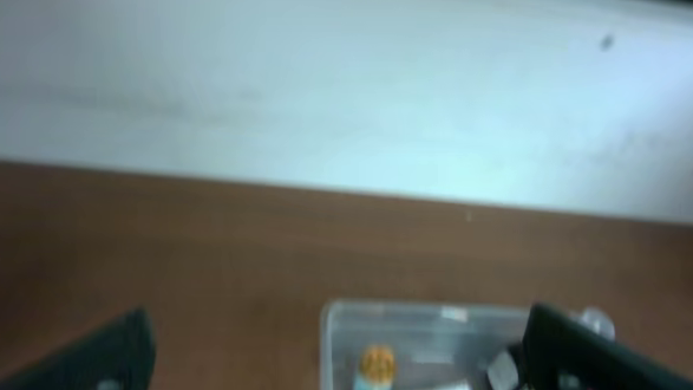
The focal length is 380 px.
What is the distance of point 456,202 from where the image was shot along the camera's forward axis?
74.5cm

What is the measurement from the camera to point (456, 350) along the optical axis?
0.48m

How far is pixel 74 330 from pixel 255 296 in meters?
0.20

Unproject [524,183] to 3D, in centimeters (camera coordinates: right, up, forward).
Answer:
(34.8, 2.2, 74.9)

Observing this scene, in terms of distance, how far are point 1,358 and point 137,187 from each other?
291 millimetres

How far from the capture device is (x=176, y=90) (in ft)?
1.88

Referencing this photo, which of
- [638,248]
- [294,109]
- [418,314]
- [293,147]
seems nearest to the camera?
[418,314]

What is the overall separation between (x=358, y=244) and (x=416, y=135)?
0.21 metres

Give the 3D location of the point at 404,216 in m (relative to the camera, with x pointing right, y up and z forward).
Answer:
(0.103, -0.039, 0.685)

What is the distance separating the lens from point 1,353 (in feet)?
1.30

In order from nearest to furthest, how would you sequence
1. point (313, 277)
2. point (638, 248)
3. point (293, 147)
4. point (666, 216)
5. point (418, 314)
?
point (418, 314), point (313, 277), point (293, 147), point (638, 248), point (666, 216)

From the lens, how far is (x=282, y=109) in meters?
0.61

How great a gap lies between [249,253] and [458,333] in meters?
0.30

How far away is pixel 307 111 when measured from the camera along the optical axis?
61.4cm

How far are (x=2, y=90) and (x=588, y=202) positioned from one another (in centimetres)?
105.0

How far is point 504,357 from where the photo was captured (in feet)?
1.43

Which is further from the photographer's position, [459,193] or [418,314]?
[459,193]

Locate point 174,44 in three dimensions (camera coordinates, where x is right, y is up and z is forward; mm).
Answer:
(-243, 212, 531)

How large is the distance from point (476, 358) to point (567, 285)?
0.24 meters

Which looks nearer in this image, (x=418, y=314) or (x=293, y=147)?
(x=418, y=314)

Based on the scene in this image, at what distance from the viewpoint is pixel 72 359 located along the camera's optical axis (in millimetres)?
68

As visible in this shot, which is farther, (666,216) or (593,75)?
(666,216)

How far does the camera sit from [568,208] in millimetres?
800
